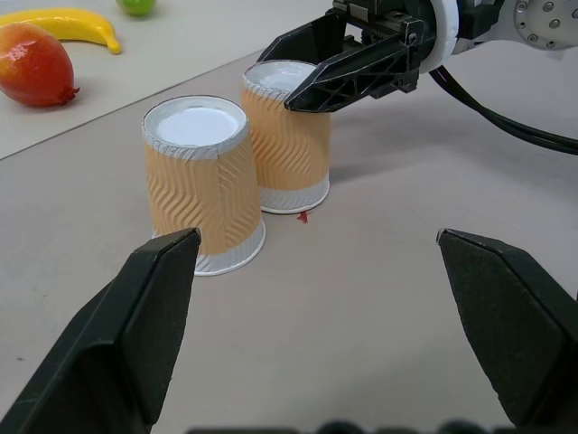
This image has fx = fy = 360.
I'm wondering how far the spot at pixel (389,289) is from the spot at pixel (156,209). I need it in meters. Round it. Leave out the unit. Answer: 0.14
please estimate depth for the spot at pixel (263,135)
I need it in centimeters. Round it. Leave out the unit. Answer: 22
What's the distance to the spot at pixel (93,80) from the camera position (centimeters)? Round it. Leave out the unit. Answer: 38
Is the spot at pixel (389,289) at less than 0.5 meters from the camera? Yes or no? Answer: yes
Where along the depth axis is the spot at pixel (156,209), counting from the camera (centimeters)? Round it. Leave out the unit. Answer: 19
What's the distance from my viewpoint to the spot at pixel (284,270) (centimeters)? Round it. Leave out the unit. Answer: 22
